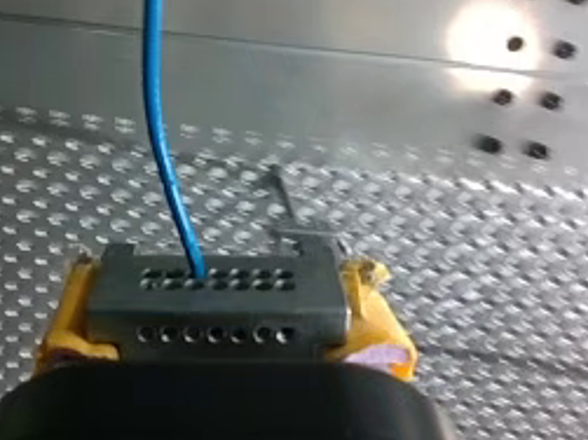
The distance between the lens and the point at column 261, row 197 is 450 mm.
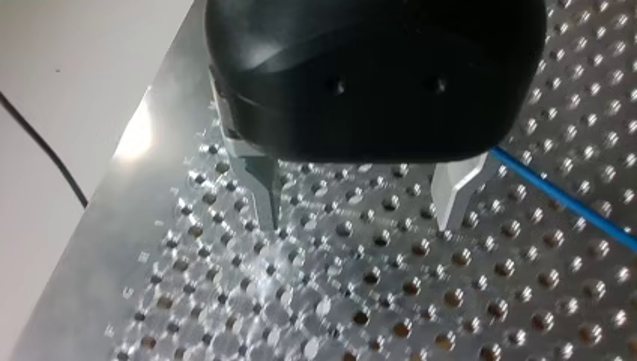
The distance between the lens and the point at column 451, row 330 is 211 mm.
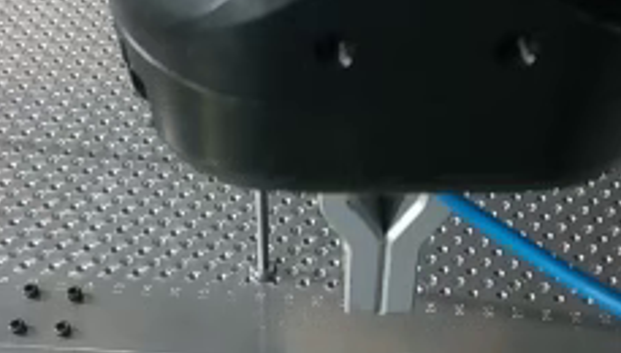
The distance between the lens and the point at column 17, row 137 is 688 mm.
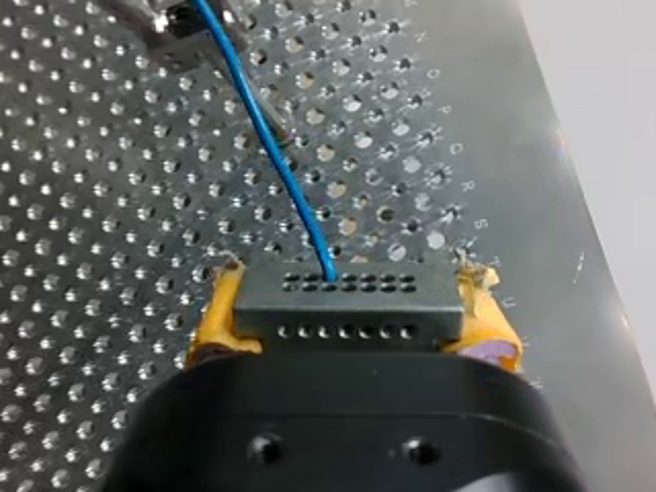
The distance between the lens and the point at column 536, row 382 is 286 mm.
